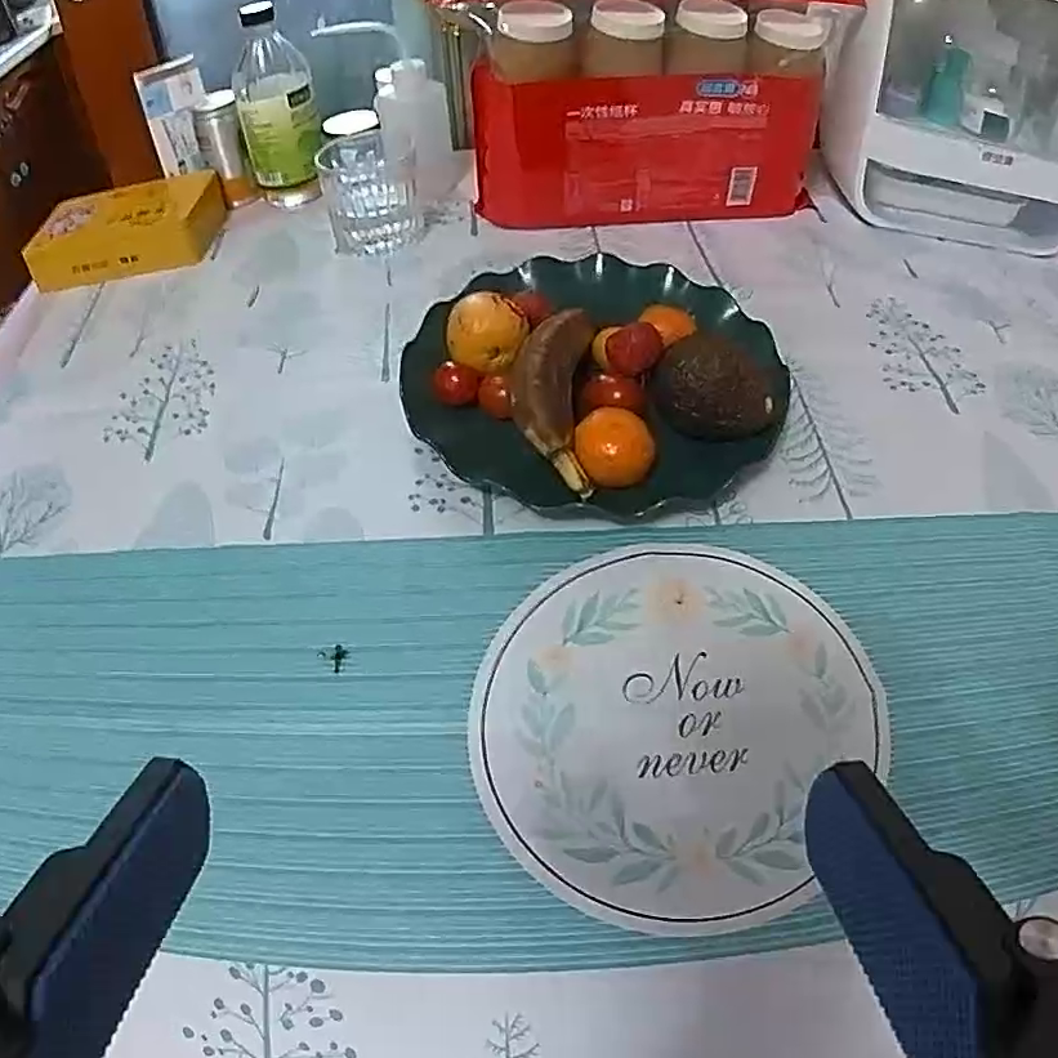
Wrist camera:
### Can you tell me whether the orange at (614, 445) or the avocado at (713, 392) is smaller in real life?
The orange.

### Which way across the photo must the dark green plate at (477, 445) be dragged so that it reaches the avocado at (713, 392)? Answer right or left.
Right.

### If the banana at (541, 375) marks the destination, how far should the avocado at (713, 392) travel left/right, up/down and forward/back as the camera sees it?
94 mm left, 10 mm up and 12 mm forward.

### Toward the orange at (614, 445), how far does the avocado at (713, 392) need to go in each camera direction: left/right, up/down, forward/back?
56 mm left, 31 mm down and 1 mm forward.

